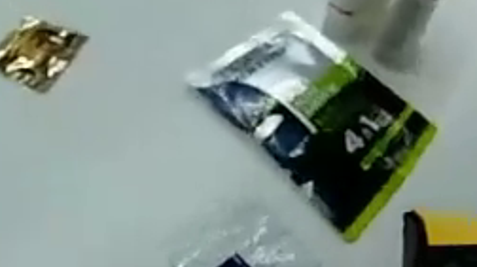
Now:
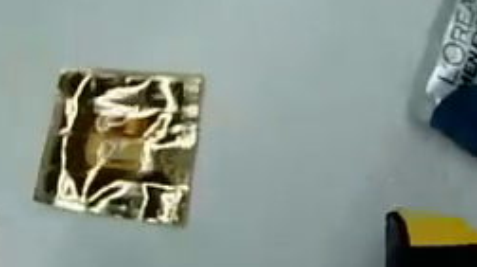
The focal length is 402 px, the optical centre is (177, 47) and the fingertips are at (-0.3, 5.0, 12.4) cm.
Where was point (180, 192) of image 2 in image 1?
[51, 81]
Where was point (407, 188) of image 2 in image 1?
[171, 123]
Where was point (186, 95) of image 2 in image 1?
[76, 43]
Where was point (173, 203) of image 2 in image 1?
[46, 85]
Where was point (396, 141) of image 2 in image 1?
[176, 95]
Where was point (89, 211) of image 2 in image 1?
[6, 77]
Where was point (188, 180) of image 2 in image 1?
[57, 78]
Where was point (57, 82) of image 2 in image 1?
[19, 21]
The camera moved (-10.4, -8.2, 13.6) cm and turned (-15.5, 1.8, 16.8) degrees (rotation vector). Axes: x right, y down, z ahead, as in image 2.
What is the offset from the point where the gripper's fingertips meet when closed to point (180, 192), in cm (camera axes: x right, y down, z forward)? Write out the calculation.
In image 1: (51, 81)
Lens distortion: small
With the camera's turn undone = (51, 81) rotated by (15.5, -1.8, -16.8) degrees = (36, 10)
Parallax in y = 10 − 192 = -182 px
Pixels from centre = 10 − 47 = -37 px
Depth = (focal length × move down − pixels from centre × move ahead) / parallax = (402 × (-8.2) − (-37) × 13.6) / (-182) = (-3296.4 − (-503.2)) / (-182) = -2793.2 / (-182) = 15.3 cm
Right of the camera ≈ 0.1 cm
Down from the camera ≈ 5.8 cm
From the fingertips = (right, down, depth) − fingertips = (0.1, 5.8, 15.3) − (-0.3, 5.0, 12.4) = (0.4, 0.8, 2.9) cm
Is that point where the fingertips would close? no
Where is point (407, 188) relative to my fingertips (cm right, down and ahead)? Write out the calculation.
In image 1: (171, 123)
Lens distortion: too large to triangulate
Estimated depth ≈ 13.8 cm
Right of the camera ≈ 9.5 cm
Down from the camera ≈ 5.8 cm
From the fingertips = (right, down, depth) − fingertips = (9.5, 5.8, 13.8) − (-0.3, 5.0, 12.4) = (9.8, 0.8, 1.4) cm
Is that point where the fingertips would close? no
